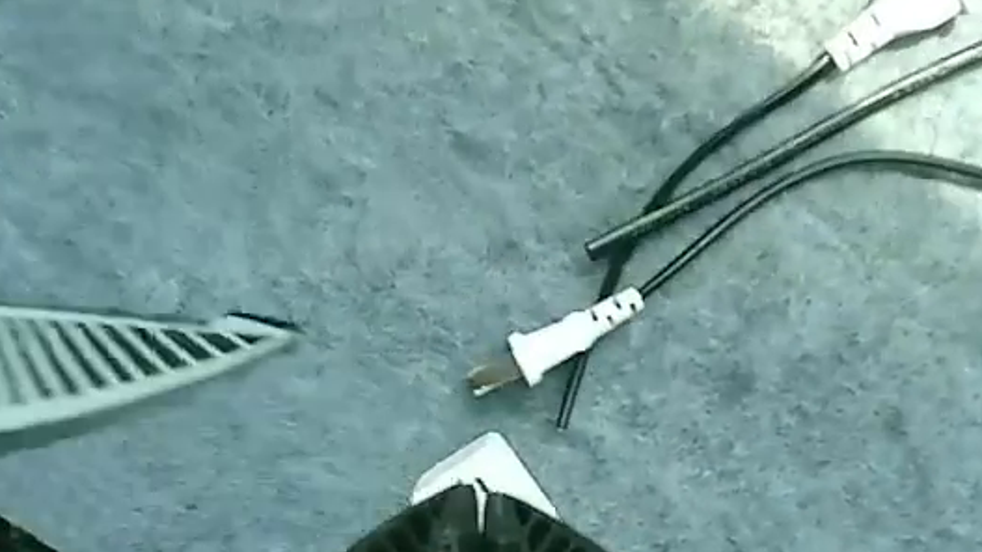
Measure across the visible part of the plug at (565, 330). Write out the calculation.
Physical span ≈ 5.4 cm
Endpoints: (473, 393), (626, 290)
Apparent span = sqrt((626 - 473)^2 + (393 - 290)^2) = 184 px
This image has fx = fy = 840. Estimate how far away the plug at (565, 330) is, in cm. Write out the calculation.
Depth = focal length * physical span / apparent span = 840 * 5.4 / 184 = 24.7 cm
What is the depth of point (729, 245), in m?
0.241
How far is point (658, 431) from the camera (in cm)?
25.1
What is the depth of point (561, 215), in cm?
24.0
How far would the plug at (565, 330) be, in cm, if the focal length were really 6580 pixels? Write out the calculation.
Depth = focal length * physical span / apparent span = 6580 * 5.4 / 184 = 193.1 cm
